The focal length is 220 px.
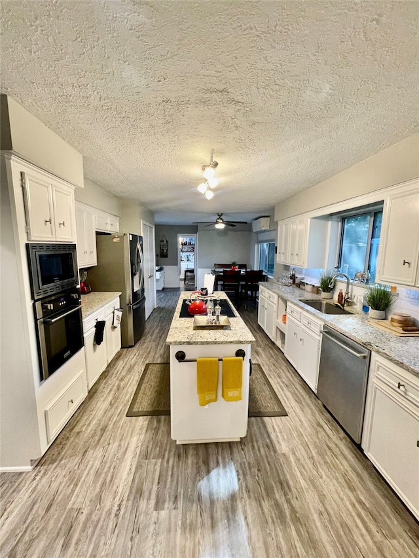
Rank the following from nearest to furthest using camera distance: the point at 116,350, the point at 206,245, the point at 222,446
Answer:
the point at 222,446, the point at 116,350, the point at 206,245

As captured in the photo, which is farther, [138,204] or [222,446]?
[138,204]

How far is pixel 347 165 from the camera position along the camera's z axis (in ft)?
7.90

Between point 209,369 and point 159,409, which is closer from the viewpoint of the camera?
point 209,369

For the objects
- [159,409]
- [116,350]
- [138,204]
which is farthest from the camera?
[138,204]

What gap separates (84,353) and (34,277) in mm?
1092

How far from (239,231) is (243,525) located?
7562 millimetres

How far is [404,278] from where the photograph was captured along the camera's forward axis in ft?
5.85

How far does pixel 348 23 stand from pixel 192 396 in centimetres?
225

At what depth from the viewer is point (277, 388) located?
8.43 feet

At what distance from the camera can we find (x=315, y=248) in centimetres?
338

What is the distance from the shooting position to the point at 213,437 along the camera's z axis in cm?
182

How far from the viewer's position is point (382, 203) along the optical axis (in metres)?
2.38

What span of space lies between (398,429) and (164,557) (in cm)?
154

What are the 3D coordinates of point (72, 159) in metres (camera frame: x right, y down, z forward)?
(-1.25, -1.09, 2.02)

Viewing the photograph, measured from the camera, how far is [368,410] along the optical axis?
5.40ft

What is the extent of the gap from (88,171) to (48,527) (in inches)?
122

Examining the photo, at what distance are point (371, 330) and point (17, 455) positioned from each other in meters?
2.93

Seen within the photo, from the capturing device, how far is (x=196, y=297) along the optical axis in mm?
2850

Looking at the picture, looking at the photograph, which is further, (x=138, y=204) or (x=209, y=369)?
(x=138, y=204)

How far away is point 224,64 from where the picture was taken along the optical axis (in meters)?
1.08

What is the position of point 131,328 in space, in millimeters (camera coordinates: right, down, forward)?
(-1255, 798, 3535)

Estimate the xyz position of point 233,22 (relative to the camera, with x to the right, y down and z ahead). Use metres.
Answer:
(0.10, -1.03, 0.88)
